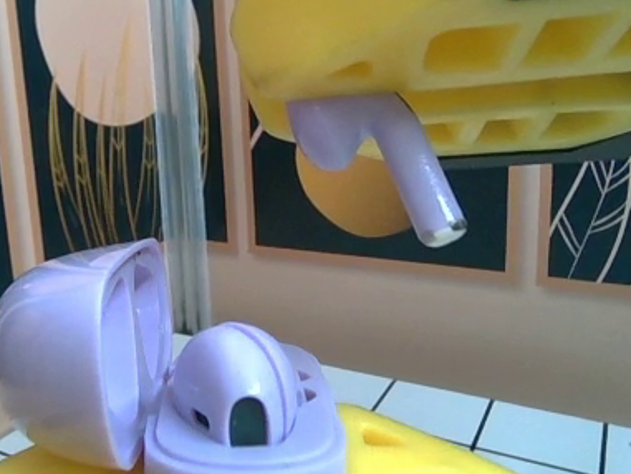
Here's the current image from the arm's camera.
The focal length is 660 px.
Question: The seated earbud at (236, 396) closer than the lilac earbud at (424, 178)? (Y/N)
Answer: Y

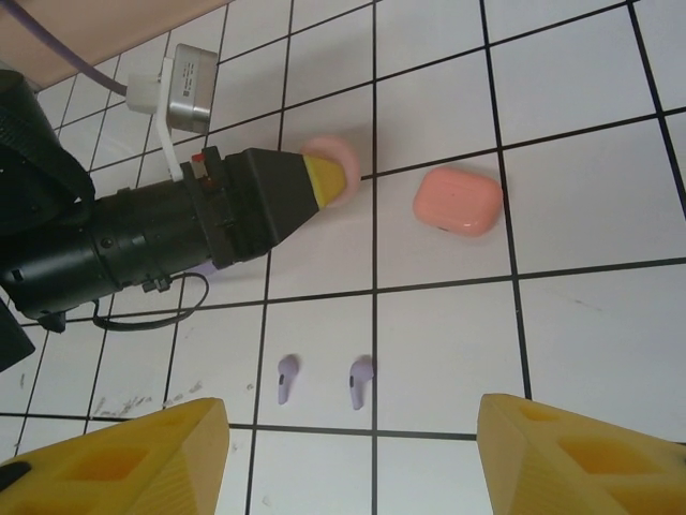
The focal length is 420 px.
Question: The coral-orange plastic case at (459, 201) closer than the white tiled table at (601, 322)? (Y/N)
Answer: N

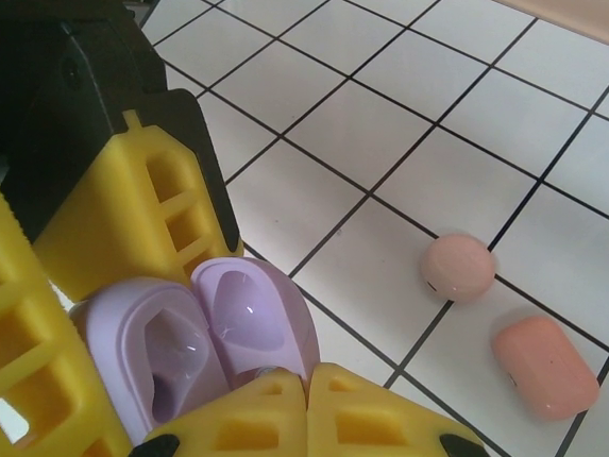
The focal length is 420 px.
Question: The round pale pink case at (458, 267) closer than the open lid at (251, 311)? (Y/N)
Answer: N

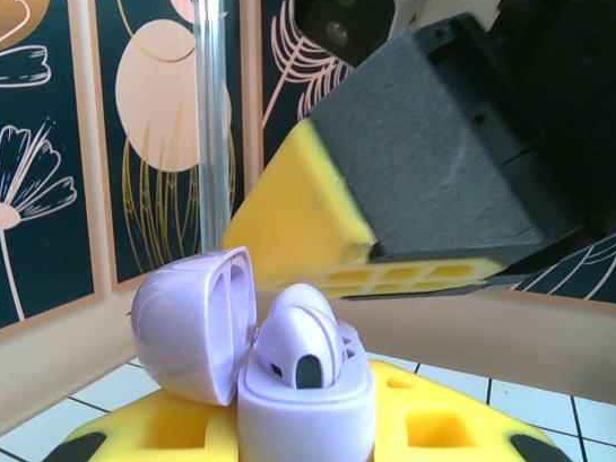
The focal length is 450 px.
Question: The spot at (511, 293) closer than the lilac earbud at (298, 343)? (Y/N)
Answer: N

